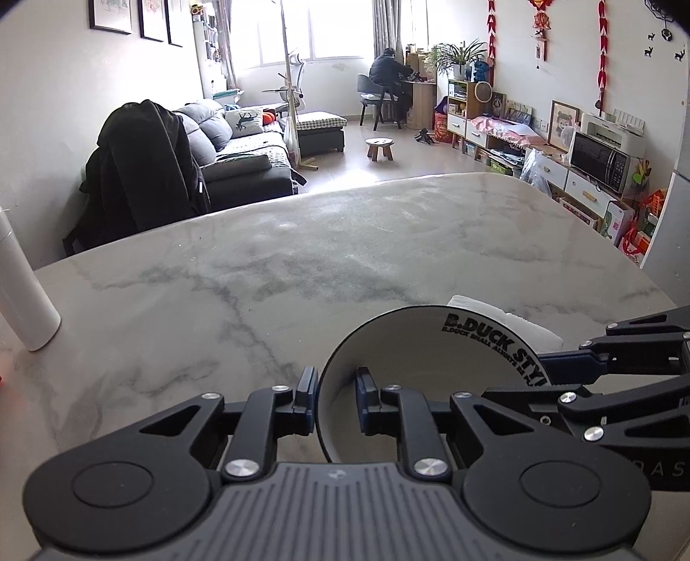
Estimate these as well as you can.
Which one is farther, camera-wise: the spot at pixel (214, 99) or the spot at pixel (212, 298)?
=> the spot at pixel (214, 99)
If I'm looking through this camera, how far away is the spot at pixel (209, 171) (m)?
=> 1.09 metres
Tell me how far into the scene the spot at pixel (405, 111) sits, measured from the camera. Give it in m.
=> 3.72 metres
I'd like the distance from the camera to the spot at pixel (395, 70). Give it in m.
=> 3.32 metres
